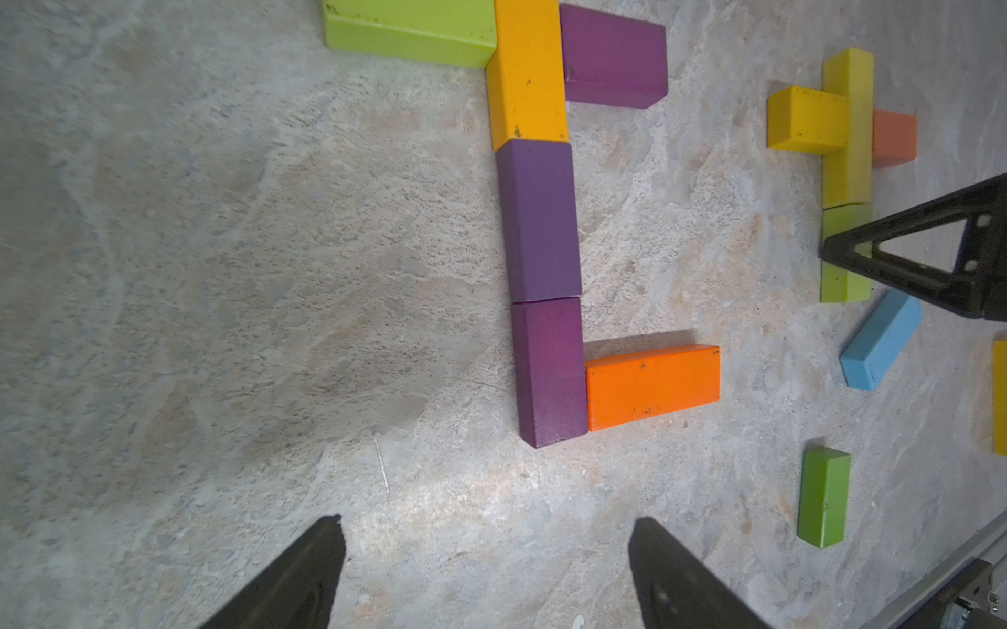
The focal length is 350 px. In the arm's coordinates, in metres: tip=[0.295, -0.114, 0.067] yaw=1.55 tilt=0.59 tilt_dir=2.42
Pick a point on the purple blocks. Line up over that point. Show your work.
Purple blocks: pixel (539, 218)
Going straight down, the gripper lands at: (438, 458)
Gap right in the image ≈ 0.038 m
Gap up in the image ≈ 0.092 m
Image right, in the arm's axes = (cos(yaw), sin(yaw)) = (cos(1.55), sin(1.55)) = (0.021, 1.000)
Image up, in the arm's axes = (-sin(yaw), cos(yaw)) = (-1.000, 0.021)
Move = gap right · image right + gap up · image up = 0.038 · (0.021, 1.000) + 0.092 · (-1.000, 0.021) = (-0.091, 0.040) m
Goal = tip + move = (0.295, -0.114) + (-0.091, 0.040) = (0.204, -0.074) m
Length of the move = √((-0.091)² + 0.040²) = 0.099 m
Lined up before moving (within 0.02 m)? 0.099 ≥ 0.02, so no
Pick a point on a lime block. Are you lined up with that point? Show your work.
Lime block: pixel (843, 220)
Going straight down, the gripper lands at: (438, 458)
Gap right in the image ≈ 0.268 m
Gap up in the image ≈ 0.113 m
Image right, in the arm's axes = (cos(yaw), sin(yaw)) = (cos(1.55), sin(1.55)) = (0.021, 1.000)
Image up, in the arm's axes = (-sin(yaw), cos(yaw)) = (-1.000, 0.021)
Move = gap right · image right + gap up · image up = 0.268 · (0.021, 1.000) + 0.113 · (-1.000, 0.021) = (-0.107, 0.270) m
Goal = tip + move = (0.295, -0.114) + (-0.107, 0.270) = (0.188, 0.156) m
Length of the move = √((-0.107)² + 0.270²) = 0.290 m
Lined up (within 0.02 m)? 0.290 ≥ 0.02, so no
